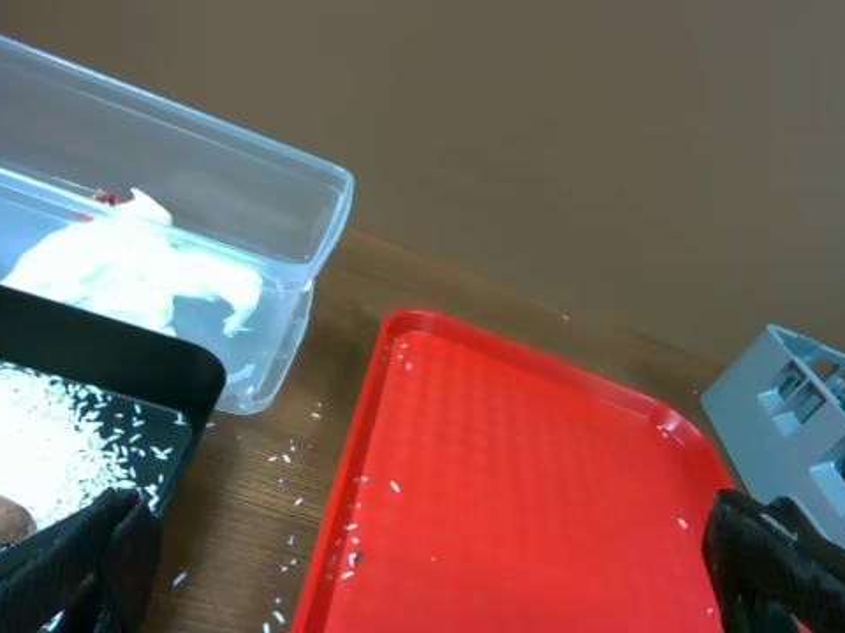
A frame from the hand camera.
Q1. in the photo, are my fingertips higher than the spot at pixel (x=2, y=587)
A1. Yes.

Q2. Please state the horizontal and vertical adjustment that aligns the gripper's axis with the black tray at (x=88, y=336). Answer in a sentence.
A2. Aligning the claw with the black tray at (x=88, y=336) in the gripper frame takes 17.4 cm left and 6.3 cm down.

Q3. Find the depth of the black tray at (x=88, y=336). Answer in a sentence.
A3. The black tray at (x=88, y=336) lies at roughly 28.9 cm from the camera.

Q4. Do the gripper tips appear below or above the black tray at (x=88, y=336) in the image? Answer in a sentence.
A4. In the image, the gripper tips are below the black tray at (x=88, y=336).

